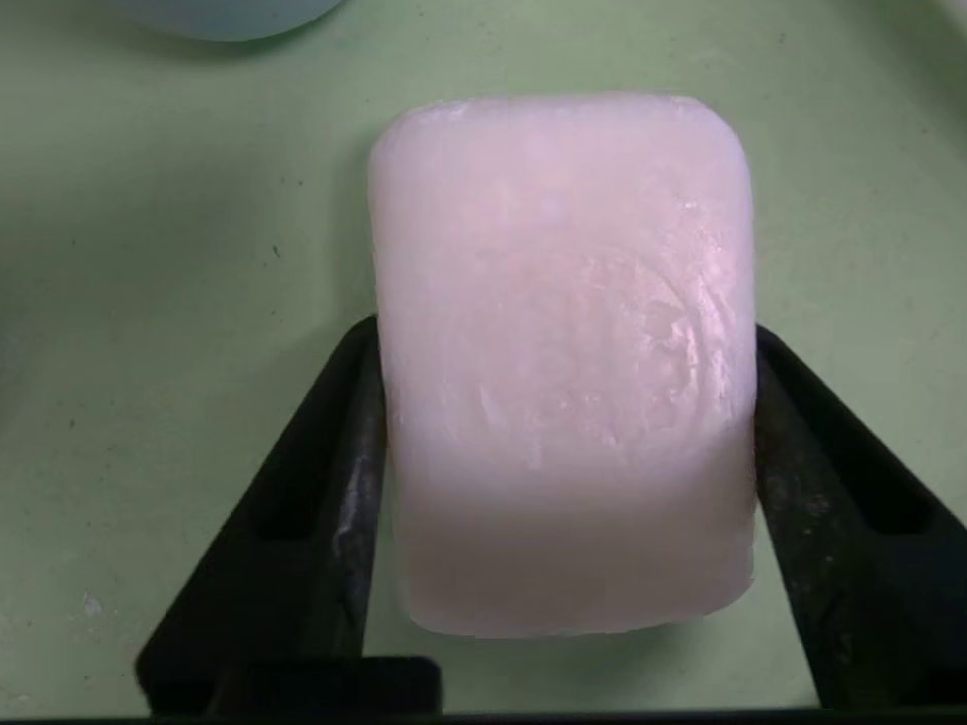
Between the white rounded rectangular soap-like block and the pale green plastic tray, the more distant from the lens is the pale green plastic tray.
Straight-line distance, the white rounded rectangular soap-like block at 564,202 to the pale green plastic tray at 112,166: 89 mm.
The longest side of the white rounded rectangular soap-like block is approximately 86 mm.
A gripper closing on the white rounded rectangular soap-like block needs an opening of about 59 mm.
